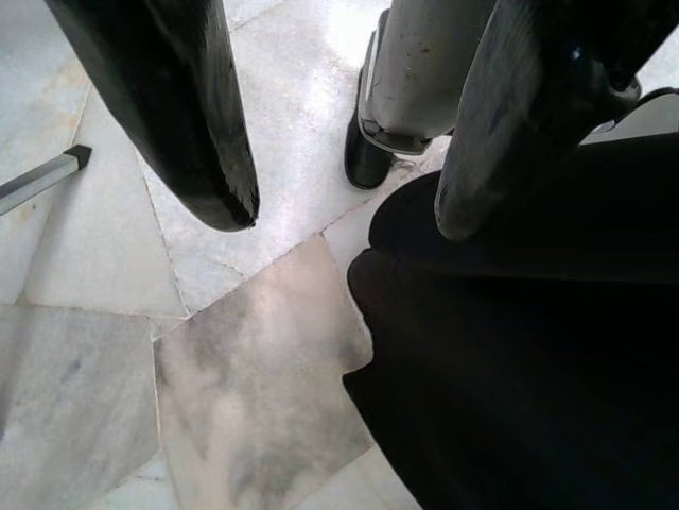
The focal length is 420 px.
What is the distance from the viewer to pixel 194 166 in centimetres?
6.5

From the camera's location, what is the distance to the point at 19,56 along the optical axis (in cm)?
60.9

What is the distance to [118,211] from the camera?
0.613 meters

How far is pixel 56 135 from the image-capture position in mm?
608

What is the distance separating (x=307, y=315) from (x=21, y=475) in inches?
18.24

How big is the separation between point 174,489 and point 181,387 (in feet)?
0.487

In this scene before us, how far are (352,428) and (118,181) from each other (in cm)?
49.9

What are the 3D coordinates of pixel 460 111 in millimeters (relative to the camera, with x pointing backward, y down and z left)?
(-88, -31, -25)

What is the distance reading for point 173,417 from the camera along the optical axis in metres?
0.613

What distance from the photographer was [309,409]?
0.629 metres

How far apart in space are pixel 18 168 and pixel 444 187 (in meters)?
0.709

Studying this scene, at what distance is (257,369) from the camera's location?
62.4cm

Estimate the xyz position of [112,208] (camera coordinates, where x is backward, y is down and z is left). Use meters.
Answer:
(-0.612, -0.076, 0.327)

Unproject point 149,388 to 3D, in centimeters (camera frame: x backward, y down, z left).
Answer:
(-61.2, 18.3, 27.5)

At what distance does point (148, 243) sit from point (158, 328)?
0.124m

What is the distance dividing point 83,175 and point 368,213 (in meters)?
0.417

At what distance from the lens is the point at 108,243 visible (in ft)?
2.005

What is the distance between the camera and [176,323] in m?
0.616
